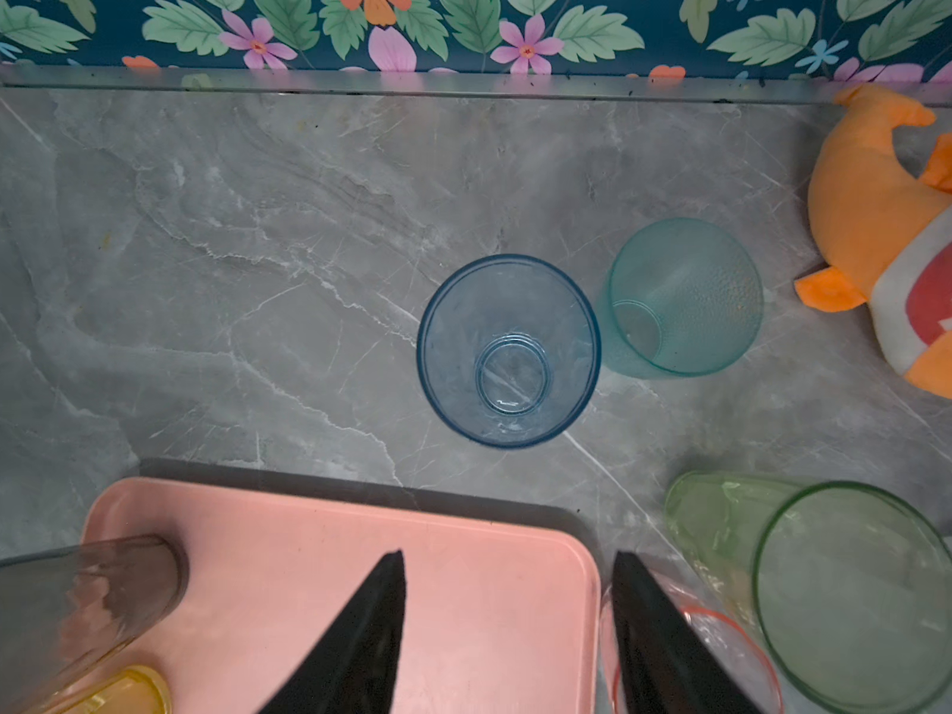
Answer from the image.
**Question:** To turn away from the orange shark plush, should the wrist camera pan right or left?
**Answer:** left

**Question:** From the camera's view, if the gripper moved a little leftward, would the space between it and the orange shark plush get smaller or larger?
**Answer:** larger

